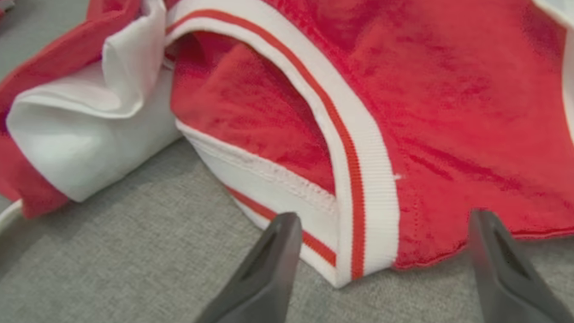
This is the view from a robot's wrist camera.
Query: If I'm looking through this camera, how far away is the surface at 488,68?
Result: It's 12.7 cm away.
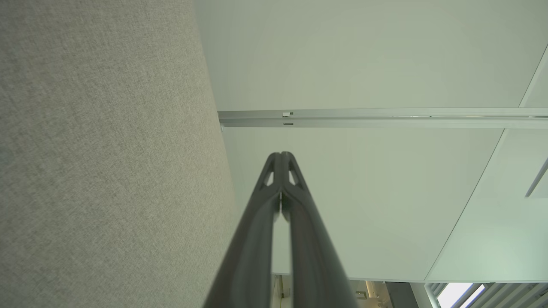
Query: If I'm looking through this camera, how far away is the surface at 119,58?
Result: It's 16.5 cm away.
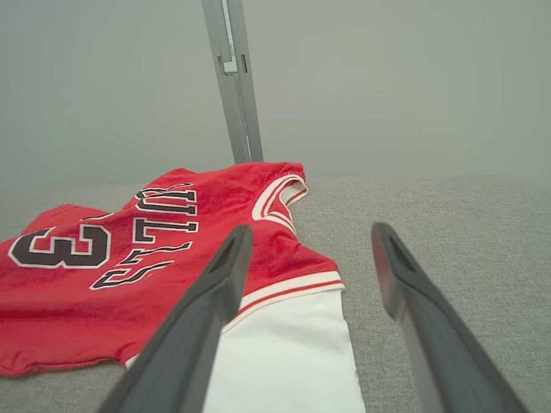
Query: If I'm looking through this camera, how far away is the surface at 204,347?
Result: It's 7.1 cm away.
